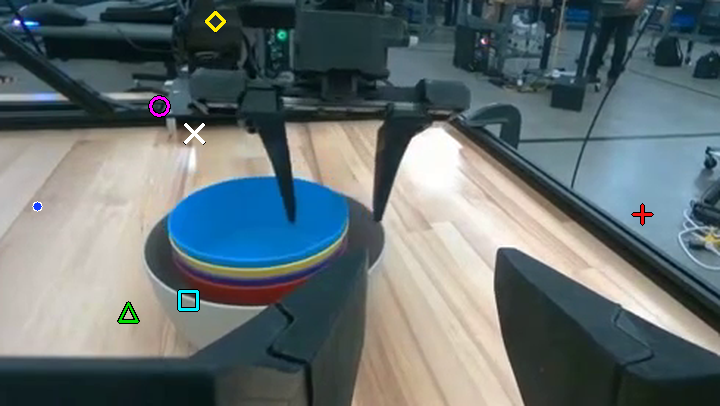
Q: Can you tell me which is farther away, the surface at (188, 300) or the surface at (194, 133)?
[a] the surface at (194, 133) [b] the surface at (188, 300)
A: a
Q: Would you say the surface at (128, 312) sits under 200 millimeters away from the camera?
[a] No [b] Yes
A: a
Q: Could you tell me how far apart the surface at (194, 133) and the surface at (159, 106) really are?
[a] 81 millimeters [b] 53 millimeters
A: a
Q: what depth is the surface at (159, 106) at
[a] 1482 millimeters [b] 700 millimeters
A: b
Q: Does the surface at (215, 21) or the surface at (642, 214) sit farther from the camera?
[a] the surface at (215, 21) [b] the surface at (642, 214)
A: b
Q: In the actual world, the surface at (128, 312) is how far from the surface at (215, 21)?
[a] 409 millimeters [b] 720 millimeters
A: a
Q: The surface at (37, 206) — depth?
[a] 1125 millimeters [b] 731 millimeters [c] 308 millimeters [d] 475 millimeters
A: d
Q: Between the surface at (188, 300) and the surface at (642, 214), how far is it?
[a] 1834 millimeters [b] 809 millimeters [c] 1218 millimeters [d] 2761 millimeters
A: d
